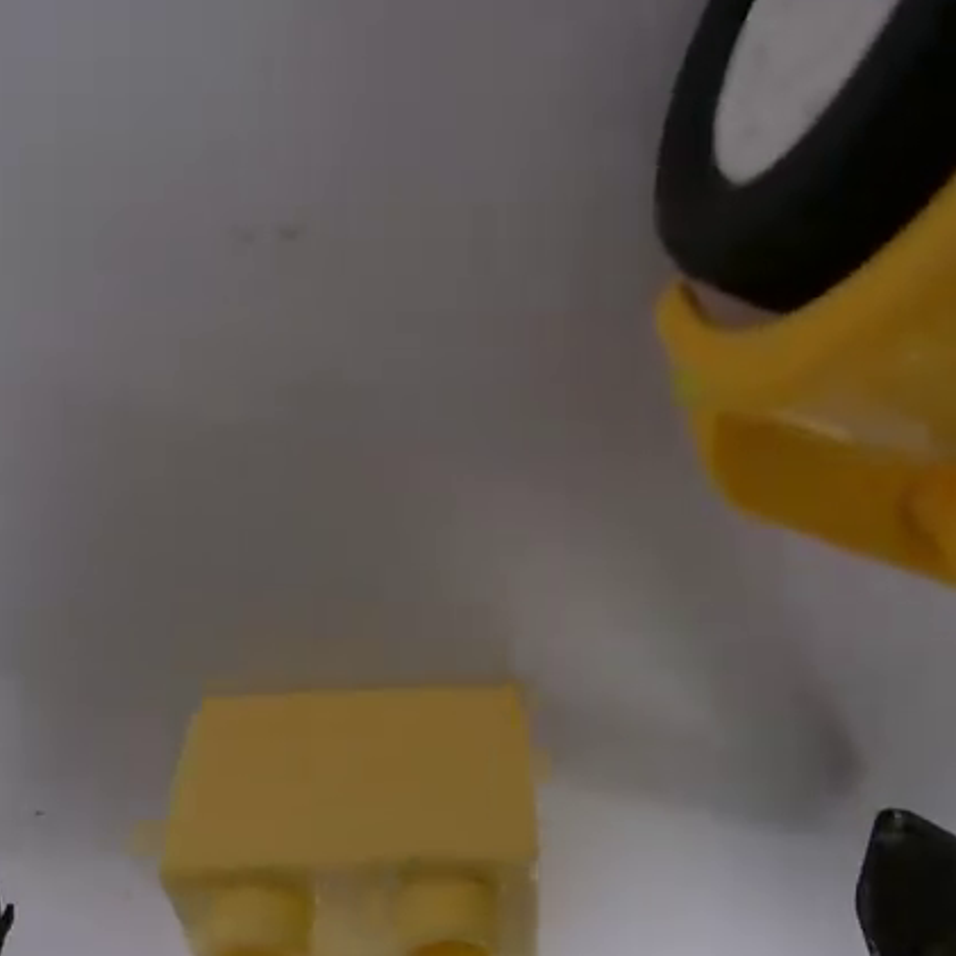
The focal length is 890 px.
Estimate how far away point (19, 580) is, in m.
0.077
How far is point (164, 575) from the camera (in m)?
0.077
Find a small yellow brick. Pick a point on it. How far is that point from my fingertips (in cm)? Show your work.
Where the fingertips would meet: at (429, 866), depth ~ 9.5 cm
Small yellow brick: at (355, 784), depth ~ 7.9 cm
Forward = object depth - fingertip depth = 7.9 - 9.5 = -1.6 cm
Right of the fingertips ~ -0.7 cm
Down from the fingertips ~ -1.3 cm
Total distance = sqrt(forward**2 + right**2 + down**2) = sqrt((-1.6)**2 + (-0.7)**2 + (-1.3)**2) = 2.2 cm
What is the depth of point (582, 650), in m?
0.083
